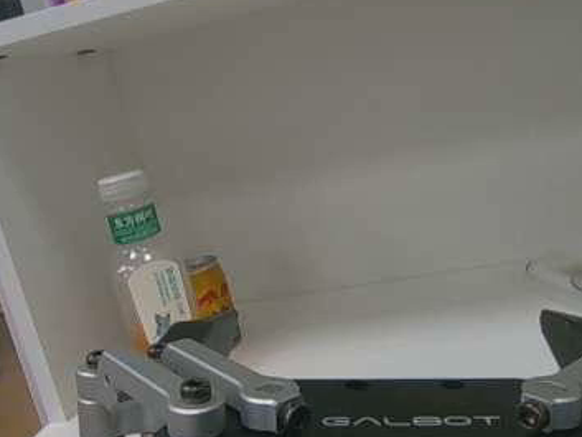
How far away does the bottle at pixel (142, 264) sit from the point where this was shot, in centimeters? 55.7 centimeters
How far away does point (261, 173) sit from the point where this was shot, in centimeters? 73.3 centimeters
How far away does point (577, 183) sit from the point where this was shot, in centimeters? 64.0 centimeters
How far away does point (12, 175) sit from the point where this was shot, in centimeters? 57.9 centimeters
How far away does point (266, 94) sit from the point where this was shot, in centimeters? 70.5 centimeters
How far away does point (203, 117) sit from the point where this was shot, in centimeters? 73.2 centimeters
